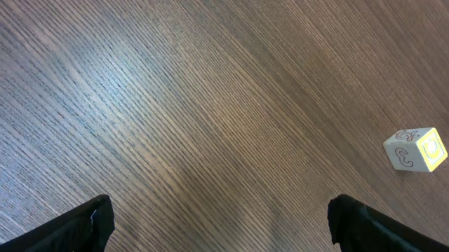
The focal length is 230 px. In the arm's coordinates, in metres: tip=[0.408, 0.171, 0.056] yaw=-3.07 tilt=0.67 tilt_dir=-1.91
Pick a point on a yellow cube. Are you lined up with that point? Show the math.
Yellow cube: at (415, 149)
Going straight down, the gripper lands at: (194, 187)
Offset right in the picture ≈ 0.187 m
Offset up in the picture ≈ 0.031 m
Picture right, in the arm's axes = (cos(yaw), sin(yaw)) = (cos(-3.07), sin(-3.07)) = (-0.997, -0.072)
Picture up, in the arm's axes = (-sin(yaw), cos(yaw)) = (0.072, -0.997)
Move = offset right * picture right + offset up * picture up = 0.187 * (-0.997, -0.072) + 0.031 * (0.072, -0.997) = (-0.184, -0.044) m
Goal = tip + move = (0.408, 0.171) + (-0.184, -0.044) = (0.224, 0.127) m
Length of the move = sqrt((-0.184)^2 + (-0.044)^2) = 0.189 m
Lined up (within 0.02 m)? 0.189 >= 0.02, so no
